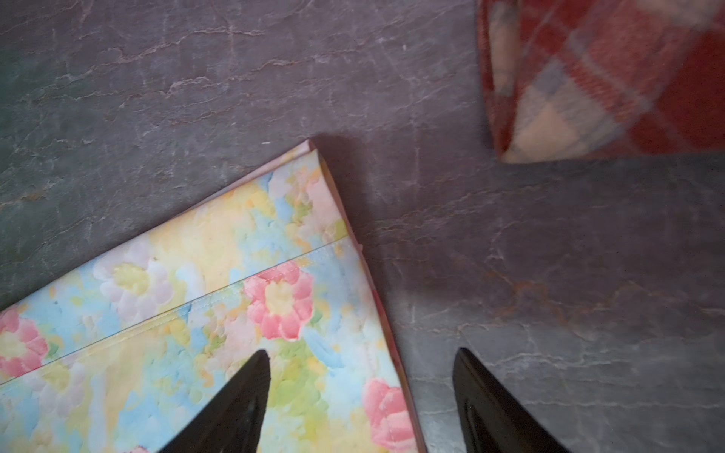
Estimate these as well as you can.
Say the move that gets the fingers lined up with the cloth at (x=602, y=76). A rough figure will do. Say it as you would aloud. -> One hundred three millimetres to the right, ninety millimetres up
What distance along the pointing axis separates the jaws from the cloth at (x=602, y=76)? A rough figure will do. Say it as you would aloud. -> Fifty-six millimetres
